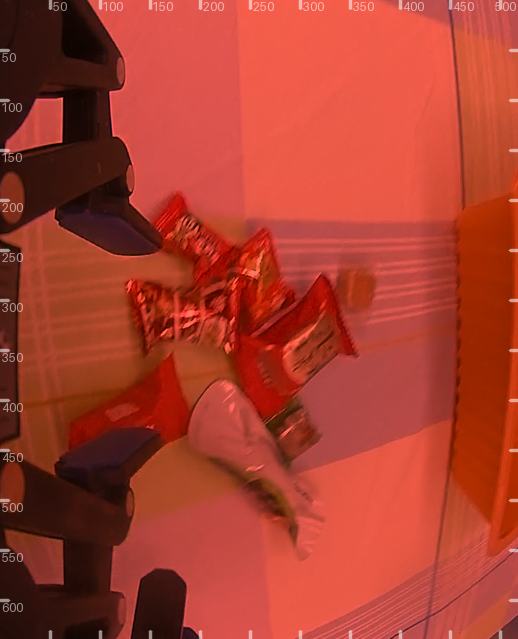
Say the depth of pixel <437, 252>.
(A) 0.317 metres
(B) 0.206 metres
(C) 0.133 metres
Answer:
A
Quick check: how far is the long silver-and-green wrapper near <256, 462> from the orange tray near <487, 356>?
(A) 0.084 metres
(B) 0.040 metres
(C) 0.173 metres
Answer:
C
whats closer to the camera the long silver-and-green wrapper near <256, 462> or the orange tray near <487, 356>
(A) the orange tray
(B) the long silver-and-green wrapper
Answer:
B
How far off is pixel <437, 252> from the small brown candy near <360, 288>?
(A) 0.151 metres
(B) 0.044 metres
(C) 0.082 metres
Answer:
C
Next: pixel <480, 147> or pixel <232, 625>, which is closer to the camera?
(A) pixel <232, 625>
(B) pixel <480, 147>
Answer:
A
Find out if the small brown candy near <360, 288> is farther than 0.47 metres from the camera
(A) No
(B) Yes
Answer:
A
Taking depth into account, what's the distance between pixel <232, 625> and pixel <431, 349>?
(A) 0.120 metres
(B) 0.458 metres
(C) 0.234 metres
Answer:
C
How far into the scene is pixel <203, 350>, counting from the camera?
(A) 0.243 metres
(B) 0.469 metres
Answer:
A
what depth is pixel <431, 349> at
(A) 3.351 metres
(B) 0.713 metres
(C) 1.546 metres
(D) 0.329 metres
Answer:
D
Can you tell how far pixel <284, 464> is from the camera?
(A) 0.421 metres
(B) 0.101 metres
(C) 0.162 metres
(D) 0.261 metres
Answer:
D
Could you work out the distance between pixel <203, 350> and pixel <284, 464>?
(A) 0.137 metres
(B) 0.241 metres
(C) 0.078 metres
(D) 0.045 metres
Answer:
C
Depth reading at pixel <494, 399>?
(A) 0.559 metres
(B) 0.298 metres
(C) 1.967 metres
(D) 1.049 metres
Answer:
B
